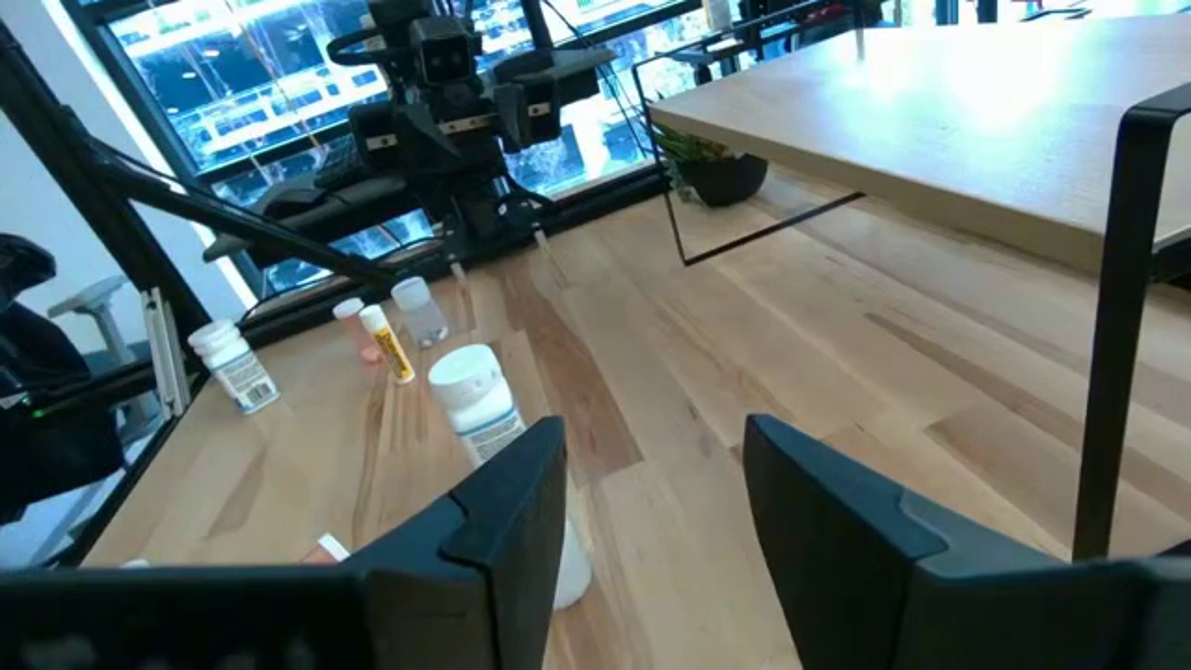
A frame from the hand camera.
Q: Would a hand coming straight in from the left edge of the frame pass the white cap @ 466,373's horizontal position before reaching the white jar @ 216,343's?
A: no
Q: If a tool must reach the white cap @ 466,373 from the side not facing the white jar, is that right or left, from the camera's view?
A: right
